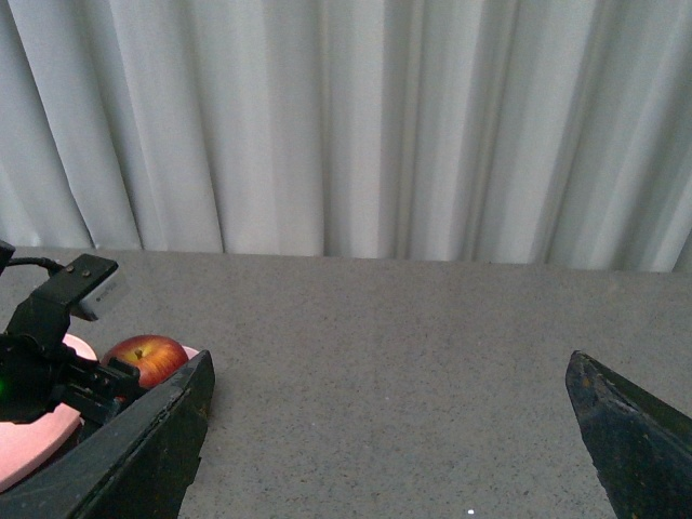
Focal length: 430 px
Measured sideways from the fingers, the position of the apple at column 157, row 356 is 18.2 cm left.
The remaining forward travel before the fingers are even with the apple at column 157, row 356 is 22.1 cm.
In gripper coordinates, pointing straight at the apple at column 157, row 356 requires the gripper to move down.
